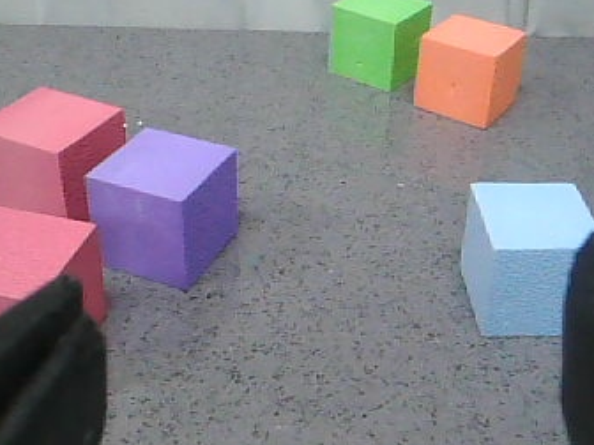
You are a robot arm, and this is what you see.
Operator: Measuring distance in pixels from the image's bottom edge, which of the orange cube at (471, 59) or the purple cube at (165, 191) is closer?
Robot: The purple cube
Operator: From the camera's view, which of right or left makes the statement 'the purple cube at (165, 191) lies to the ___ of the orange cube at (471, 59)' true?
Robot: Left
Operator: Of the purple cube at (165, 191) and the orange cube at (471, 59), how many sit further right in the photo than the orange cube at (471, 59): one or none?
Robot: None
